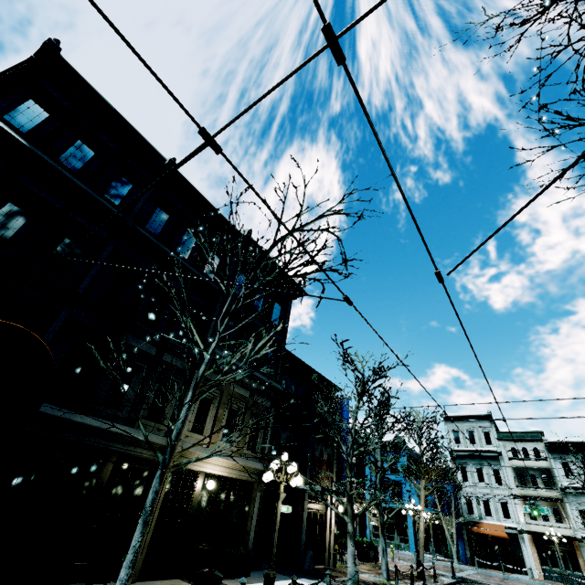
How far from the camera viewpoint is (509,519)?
29344 millimetres

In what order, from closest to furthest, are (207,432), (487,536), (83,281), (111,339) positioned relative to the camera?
(111,339)
(83,281)
(207,432)
(487,536)

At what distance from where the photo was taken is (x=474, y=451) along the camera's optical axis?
33625 millimetres

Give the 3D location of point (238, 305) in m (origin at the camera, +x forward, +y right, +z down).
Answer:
(8.90, -1.65, 0.40)

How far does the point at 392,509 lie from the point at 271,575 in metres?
35.3

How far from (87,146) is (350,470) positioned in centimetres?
1707

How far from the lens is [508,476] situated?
3105 cm

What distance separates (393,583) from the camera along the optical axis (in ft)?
45.9

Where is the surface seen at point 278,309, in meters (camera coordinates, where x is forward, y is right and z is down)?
(18.00, -0.87, 1.04)

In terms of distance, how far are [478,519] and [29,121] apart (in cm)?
4563

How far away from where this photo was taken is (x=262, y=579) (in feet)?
36.5

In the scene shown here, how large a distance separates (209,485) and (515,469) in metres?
35.7

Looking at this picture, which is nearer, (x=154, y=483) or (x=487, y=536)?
(x=154, y=483)

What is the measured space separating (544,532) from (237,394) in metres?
35.0

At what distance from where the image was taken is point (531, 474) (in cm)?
3039

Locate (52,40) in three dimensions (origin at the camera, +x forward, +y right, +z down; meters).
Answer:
(10.16, -8.33, -8.74)

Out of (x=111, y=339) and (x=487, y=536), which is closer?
(x=111, y=339)

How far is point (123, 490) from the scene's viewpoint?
30.0 ft

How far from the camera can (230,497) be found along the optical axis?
1184 cm

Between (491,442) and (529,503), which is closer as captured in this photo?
(529,503)

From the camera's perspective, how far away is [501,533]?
91.8ft

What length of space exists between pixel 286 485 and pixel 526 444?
32.4m

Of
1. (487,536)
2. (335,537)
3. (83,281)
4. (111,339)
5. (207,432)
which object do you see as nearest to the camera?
(111,339)
